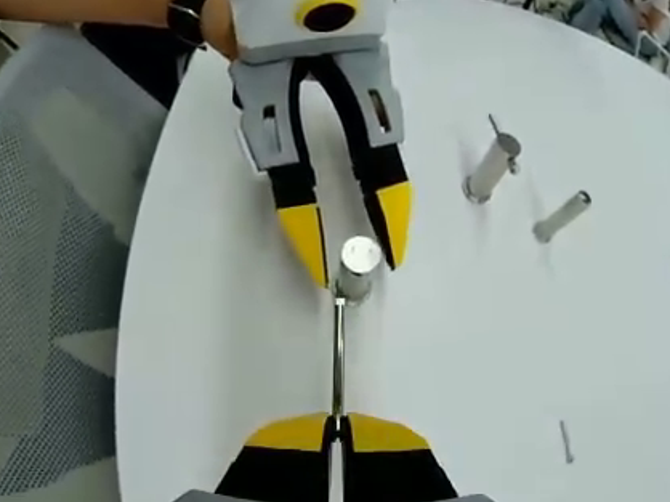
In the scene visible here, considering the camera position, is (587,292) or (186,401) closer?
(186,401)

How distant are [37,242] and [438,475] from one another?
27.9 cm

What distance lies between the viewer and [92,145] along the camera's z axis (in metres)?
0.225

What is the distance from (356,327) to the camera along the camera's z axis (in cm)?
21.7

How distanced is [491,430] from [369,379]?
3.75 inches

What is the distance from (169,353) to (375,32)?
0.765ft

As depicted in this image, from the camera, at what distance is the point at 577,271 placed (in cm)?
23.5

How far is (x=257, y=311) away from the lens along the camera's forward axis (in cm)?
22.0

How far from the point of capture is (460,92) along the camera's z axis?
0.304m

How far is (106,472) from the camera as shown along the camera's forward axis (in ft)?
0.628

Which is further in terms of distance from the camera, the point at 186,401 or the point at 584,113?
the point at 584,113

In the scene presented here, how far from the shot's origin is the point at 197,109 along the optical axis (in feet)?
0.948

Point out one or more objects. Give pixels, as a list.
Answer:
- held cotter pin [339, 358]

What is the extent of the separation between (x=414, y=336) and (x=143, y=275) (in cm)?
20.2

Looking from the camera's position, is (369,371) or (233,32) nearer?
(233,32)

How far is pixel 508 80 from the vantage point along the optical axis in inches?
12.53

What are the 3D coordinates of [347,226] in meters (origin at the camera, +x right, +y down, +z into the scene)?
(0.009, -0.017, 0.244)

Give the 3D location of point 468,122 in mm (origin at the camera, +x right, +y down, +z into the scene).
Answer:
(126, -122, 288)
